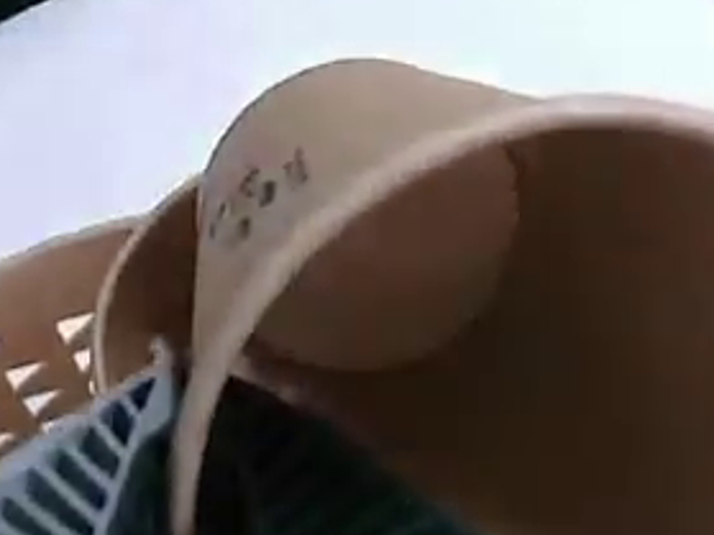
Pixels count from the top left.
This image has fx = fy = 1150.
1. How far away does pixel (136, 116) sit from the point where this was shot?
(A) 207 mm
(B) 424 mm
(B)
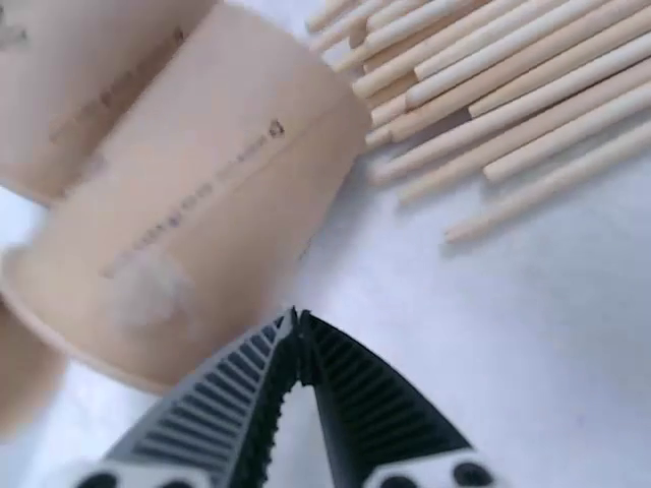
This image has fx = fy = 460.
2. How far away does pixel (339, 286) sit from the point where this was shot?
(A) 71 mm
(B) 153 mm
(B)
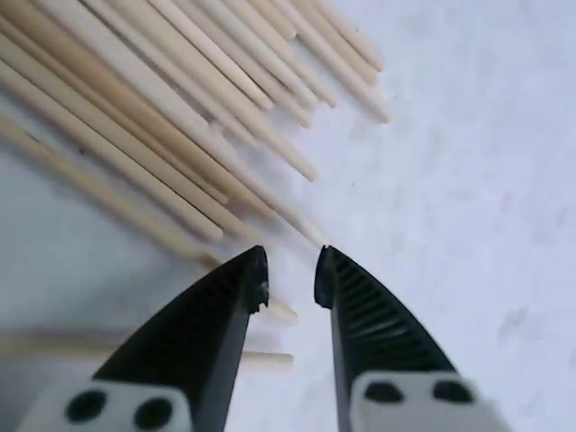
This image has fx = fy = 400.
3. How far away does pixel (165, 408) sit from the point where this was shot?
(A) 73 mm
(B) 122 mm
(A)
